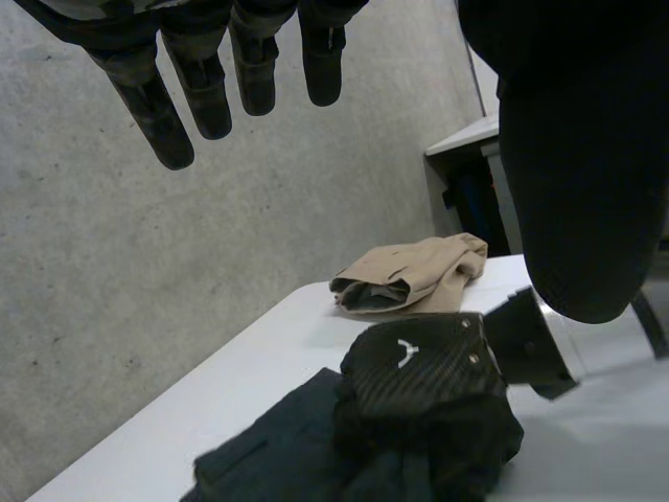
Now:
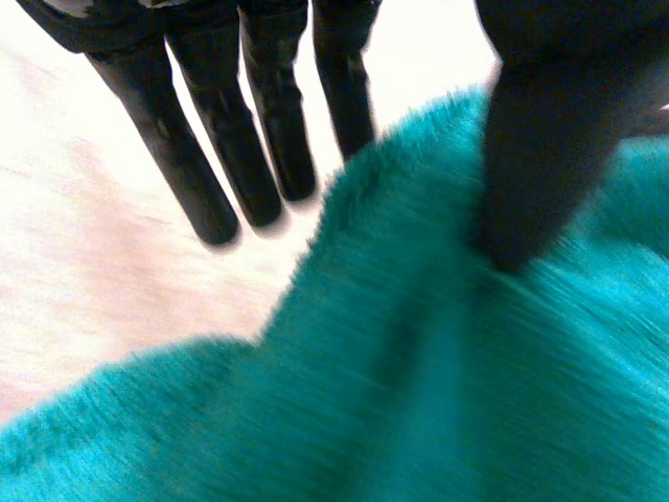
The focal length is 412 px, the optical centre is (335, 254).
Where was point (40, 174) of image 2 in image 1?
out of view
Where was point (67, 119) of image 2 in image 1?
out of view
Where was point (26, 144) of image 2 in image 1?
out of view
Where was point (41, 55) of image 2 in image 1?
out of view
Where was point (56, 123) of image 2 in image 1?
out of view
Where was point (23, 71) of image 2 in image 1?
out of view
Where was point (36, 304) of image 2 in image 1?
out of view
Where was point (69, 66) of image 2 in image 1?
out of view
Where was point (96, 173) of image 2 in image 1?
out of view
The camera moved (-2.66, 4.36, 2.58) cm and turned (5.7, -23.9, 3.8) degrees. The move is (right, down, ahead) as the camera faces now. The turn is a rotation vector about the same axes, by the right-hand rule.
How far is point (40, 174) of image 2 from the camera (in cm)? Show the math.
Same point in image 1: out of view, so can't triangulate
Depth by eye ≈ 56.7 cm
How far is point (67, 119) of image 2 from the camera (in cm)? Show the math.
Same point in image 1: out of view, so can't triangulate
Depth by eye ≈ 60.1 cm
